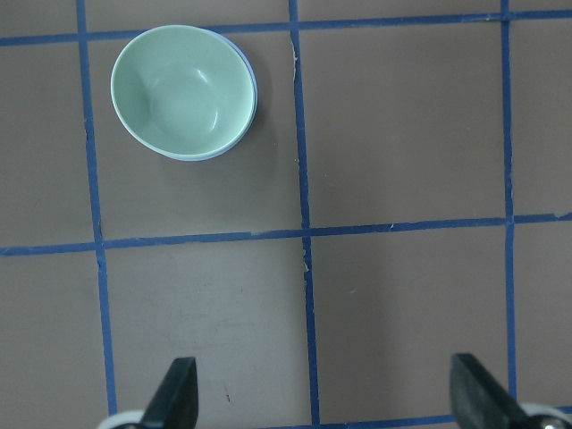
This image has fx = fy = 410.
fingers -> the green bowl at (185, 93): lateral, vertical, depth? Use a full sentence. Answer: To touch the green bowl at (185, 93), the robot must shift its gripper 0.131 metres to the left, 0.160 metres up and 0.327 metres forward.
